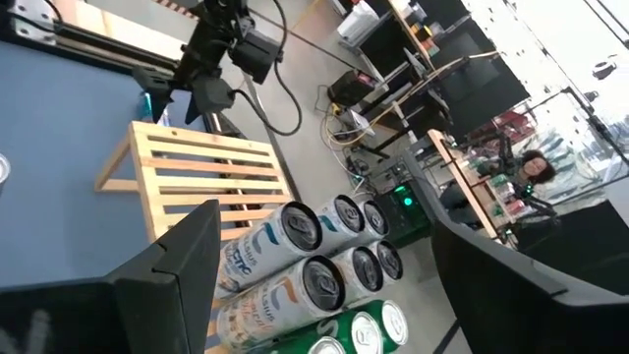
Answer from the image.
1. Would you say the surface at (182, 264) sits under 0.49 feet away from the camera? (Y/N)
Y.
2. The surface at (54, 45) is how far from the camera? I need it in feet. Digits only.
1.8
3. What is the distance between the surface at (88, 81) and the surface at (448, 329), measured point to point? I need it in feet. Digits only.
10.3
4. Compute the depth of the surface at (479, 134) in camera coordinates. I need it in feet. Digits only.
10.8
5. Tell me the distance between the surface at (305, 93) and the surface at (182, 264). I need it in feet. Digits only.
10.9
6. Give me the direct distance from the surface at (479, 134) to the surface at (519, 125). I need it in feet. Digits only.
2.6
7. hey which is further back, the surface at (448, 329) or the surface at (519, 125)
surface at (519, 125)
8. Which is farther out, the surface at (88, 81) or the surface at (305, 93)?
surface at (305, 93)
